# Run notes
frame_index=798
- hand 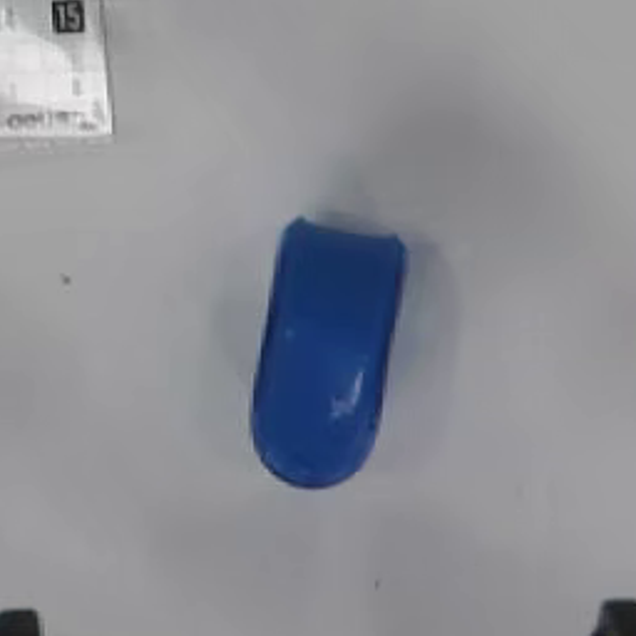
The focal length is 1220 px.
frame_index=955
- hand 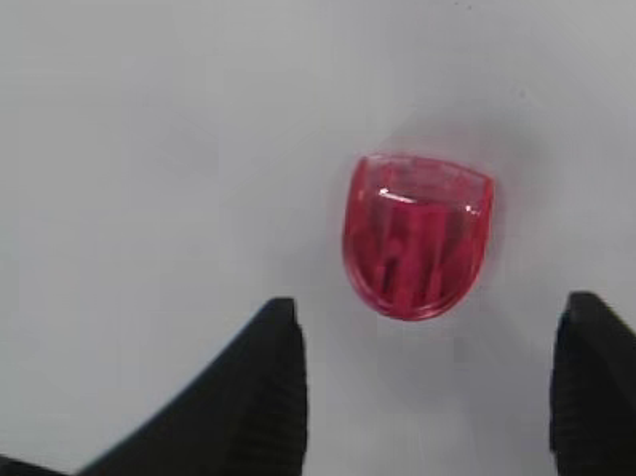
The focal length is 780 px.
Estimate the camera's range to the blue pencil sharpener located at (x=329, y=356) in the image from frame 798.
Approx. 177 mm.
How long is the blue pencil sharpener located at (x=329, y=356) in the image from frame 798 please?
Approx. 40 mm.
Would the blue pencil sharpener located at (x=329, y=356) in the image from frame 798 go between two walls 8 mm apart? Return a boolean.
False
